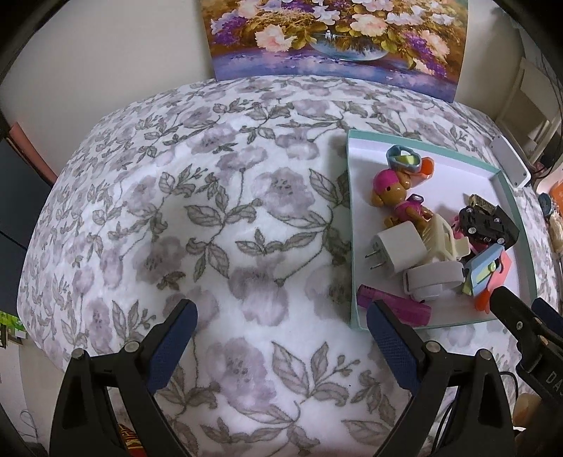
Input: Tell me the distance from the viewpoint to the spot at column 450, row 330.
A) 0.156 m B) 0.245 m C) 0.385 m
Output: A)
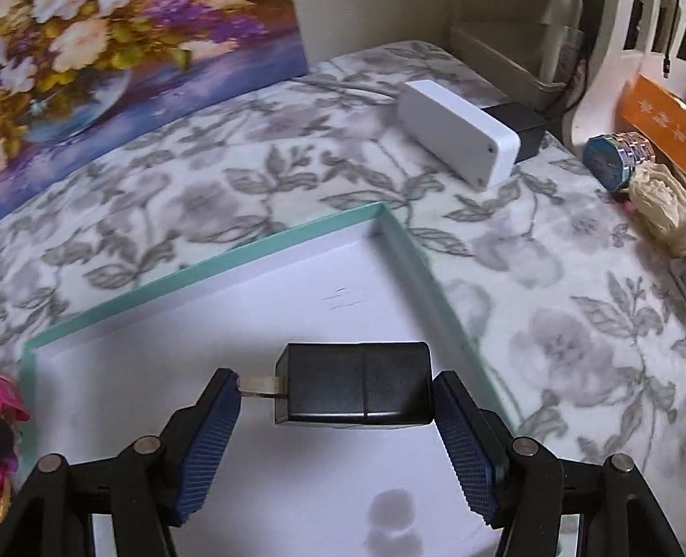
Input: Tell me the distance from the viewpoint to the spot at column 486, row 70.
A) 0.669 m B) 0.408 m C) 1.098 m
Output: B)
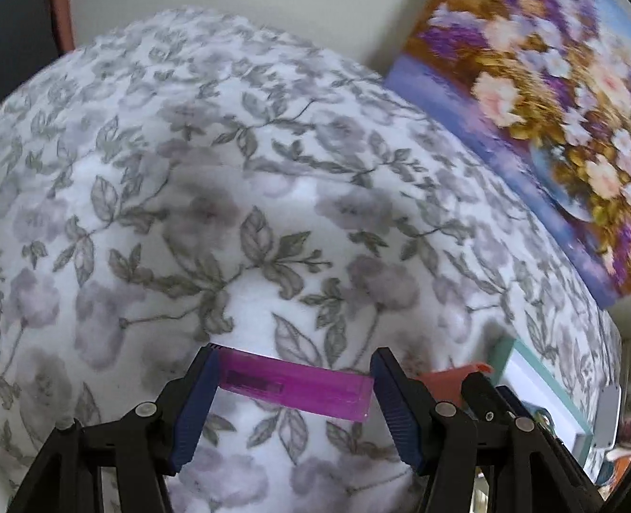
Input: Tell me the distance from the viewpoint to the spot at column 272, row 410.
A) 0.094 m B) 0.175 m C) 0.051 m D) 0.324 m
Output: B)
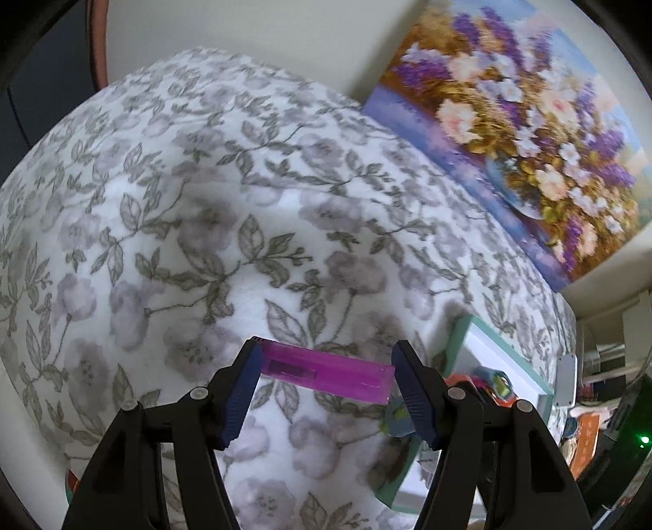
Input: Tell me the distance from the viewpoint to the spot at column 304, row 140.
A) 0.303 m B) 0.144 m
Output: A)
